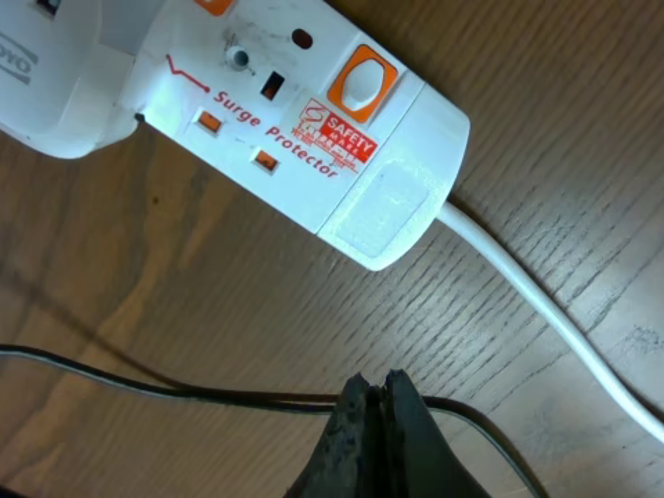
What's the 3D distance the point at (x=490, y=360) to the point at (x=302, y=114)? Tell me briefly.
It's about 144 mm.
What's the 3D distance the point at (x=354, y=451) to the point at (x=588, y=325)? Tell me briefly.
It's about 176 mm.
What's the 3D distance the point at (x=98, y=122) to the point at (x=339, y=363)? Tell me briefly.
It's about 144 mm.
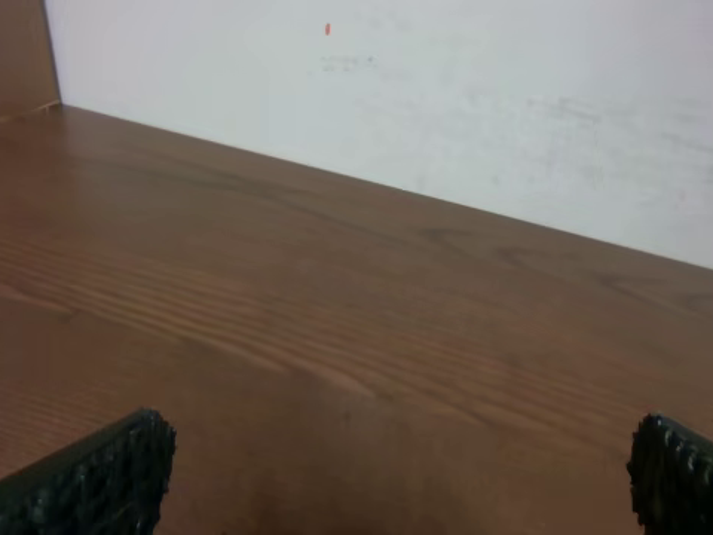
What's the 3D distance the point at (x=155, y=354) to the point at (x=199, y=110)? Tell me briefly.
It's about 403 mm.
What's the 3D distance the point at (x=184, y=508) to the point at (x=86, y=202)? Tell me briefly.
It's about 335 mm.
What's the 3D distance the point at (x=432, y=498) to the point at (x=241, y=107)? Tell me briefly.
It's about 515 mm.
